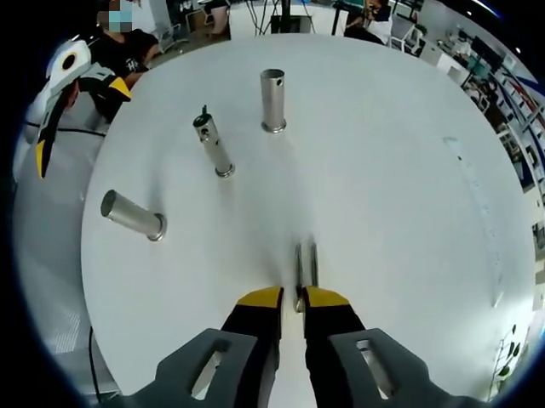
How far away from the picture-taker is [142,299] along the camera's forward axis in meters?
0.111

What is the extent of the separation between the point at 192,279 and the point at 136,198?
110 millimetres

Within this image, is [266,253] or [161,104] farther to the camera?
[161,104]

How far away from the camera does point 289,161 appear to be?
0.520 feet

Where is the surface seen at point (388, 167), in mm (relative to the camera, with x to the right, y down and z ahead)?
(108, -41, 160)

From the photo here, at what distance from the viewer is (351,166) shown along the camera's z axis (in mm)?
158

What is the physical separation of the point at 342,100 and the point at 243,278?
23.0 cm

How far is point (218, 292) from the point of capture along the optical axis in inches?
4.68

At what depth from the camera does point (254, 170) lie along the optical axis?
15.5 centimetres

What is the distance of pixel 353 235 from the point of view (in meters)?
0.135

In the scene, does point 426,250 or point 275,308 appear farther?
point 426,250

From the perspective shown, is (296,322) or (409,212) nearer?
(296,322)

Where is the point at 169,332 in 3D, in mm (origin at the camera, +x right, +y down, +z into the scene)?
(-98, 107, 102)

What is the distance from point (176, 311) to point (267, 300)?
3.45 inches

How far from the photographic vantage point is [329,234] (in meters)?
0.136

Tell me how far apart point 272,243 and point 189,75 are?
0.333 meters

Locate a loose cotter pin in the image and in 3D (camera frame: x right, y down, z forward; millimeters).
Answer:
(314, 265), at (23, 42, 126)

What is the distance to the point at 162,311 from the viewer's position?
0.358 ft
